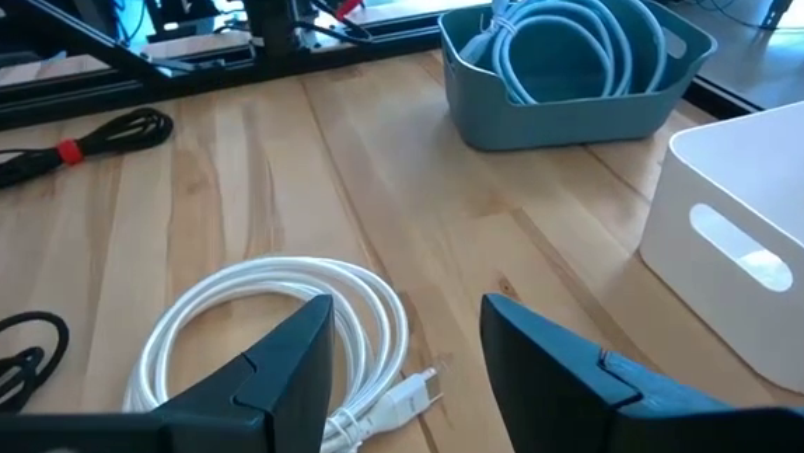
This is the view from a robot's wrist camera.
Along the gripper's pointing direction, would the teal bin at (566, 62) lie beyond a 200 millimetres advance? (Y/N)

Y

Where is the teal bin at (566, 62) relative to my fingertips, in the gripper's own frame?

Shift 186 millimetres to the right, 65 millimetres up and 402 millimetres forward.

